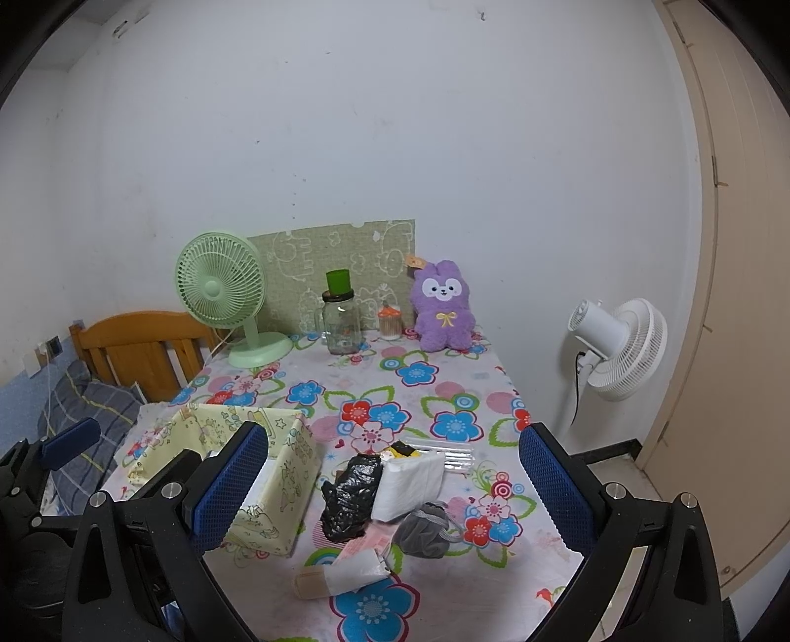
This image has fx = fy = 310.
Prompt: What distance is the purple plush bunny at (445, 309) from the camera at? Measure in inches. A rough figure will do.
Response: 26 in

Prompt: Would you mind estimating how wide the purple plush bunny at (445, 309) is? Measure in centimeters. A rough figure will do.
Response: 13 cm

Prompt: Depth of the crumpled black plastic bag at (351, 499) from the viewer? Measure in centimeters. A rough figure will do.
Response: 28 cm

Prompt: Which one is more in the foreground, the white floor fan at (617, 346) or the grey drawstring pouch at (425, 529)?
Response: the grey drawstring pouch

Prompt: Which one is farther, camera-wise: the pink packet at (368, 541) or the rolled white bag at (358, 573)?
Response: the pink packet

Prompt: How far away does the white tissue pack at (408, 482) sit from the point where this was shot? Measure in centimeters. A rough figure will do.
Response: 28 cm

